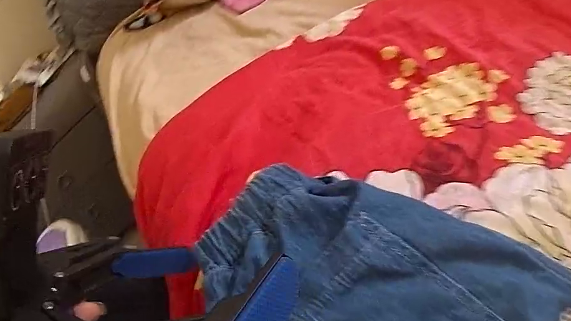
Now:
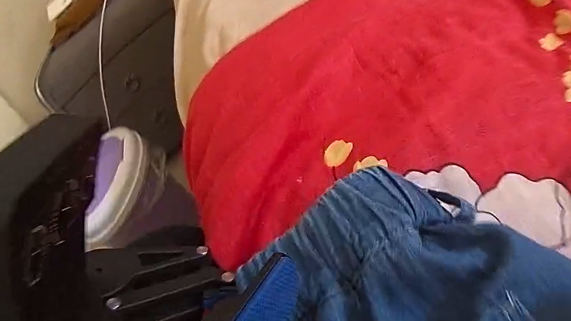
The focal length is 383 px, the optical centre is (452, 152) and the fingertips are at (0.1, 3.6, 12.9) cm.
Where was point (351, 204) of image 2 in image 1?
[264, 181]
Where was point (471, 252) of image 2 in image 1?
[340, 197]
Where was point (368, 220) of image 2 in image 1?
[275, 187]
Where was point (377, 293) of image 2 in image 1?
[284, 227]
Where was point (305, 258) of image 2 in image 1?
[239, 220]
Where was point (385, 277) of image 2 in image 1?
[288, 215]
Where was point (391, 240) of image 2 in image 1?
[291, 194]
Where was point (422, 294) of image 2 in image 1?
[311, 224]
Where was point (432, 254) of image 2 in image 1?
[316, 198]
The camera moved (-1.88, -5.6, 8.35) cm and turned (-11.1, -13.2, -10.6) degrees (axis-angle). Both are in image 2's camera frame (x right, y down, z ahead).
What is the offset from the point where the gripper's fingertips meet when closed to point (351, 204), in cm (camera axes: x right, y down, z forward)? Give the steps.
In image 1: (264, 181)
Lens distortion: noticeable, but triangulation still works here
Without the rotation = (264, 181) rotated by (11.1, 13.2, 10.6) degrees = (367, 82)
Parallax in y = 82 - 204 = -122 px
Pixels from centre = 82 - 152 = -70 px
Depth = (focal length * move down - pixels from centre * move ahead) / parallax = (383 * (-5.6) - (-70) * 8.35) / (-122) = (-2144.8 - (-584.5)) / (-122) = -1560.3 / (-122) = 12.8 cm
Right of the camera = (x - centre x) * depth / focal length = (351 - 452) * 12.8 / 383 = -3.4 cm
Down from the camera = (y - centre y) * depth / focal length = (204 - 152) * 12.8 / 383 = 1.7 cm
From the fingertips = (right, down, depth) - fingertips = (-3.4, 1.7, 12.8) - (0.1, 3.6, 12.9) = (-3.5, -1.9, -0.1) cm
Between the fingers? no
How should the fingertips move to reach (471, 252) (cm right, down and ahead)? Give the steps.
In image 1: (340, 197)
Lens distortion: small
Without the rotation = (340, 197) rotated by (11.1, 13.2, 10.6) degrees = (432, 110)
Parallax in y = 110 - 252 = -142 px
Pixels from centre = 110 - 152 = -42 px
Depth = (focal length * move down - pixels from centre * move ahead) / parallax = (383 * (-5.6) - (-42) * 8.35) / (-142) = (-2144.8 - (-350.7)) / (-142) = -1794.1 / (-142) = 12.6 cm
Right of the camera = (x - centre x) * depth / focal length = (471 - 452) * 12.6 / 383 = 0.6 cm
Down from the camera = (y - centre y) * depth / focal length = (252 - 152) * 12.6 / 383 = 3.3 cm
From the fingertips = (right, down, depth) - fingertips = (0.6, 3.3, 12.6) - (0.1, 3.6, 12.9) = (0.5, -0.3, -0.3) cm
Between the fingers? yes
